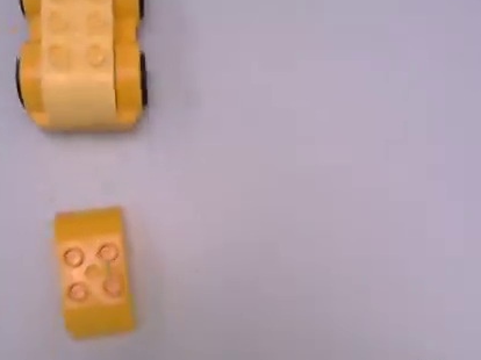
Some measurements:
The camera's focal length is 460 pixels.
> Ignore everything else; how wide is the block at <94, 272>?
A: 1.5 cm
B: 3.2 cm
B
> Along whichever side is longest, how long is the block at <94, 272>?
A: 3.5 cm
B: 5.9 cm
B
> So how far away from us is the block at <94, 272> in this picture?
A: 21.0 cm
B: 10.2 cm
A
